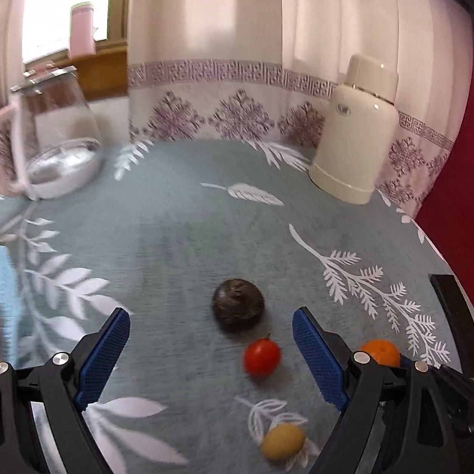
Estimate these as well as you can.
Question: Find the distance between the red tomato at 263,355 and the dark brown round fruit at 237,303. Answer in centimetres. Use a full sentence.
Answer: A string stretched from the red tomato at 263,355 to the dark brown round fruit at 237,303 would measure 4.3cm.

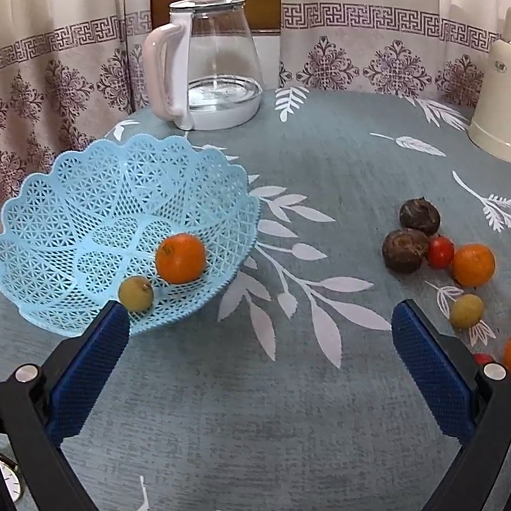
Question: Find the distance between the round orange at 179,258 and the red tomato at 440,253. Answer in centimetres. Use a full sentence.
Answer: A string stretched from the round orange at 179,258 to the red tomato at 440,253 would measure 21.0cm.

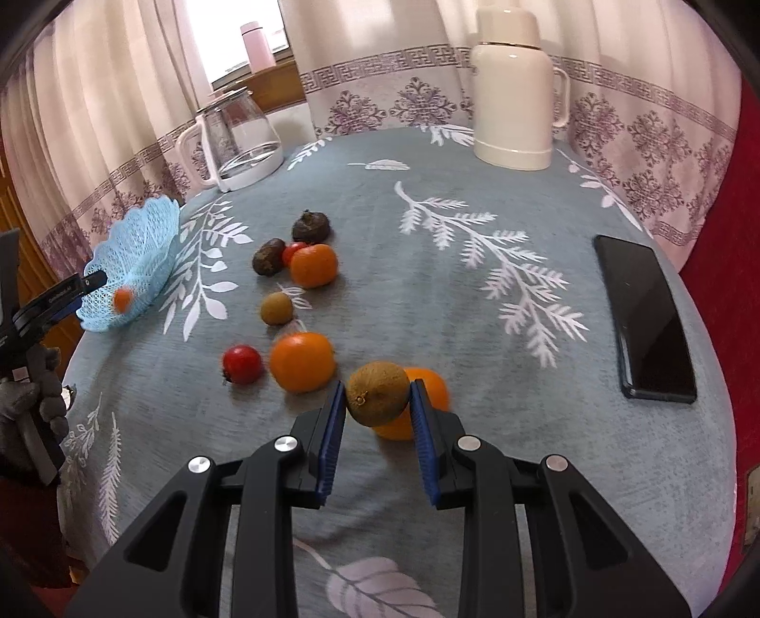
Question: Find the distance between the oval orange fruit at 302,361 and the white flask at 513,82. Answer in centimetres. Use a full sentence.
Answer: A string stretched from the oval orange fruit at 302,361 to the white flask at 513,82 would measure 39.6cm.

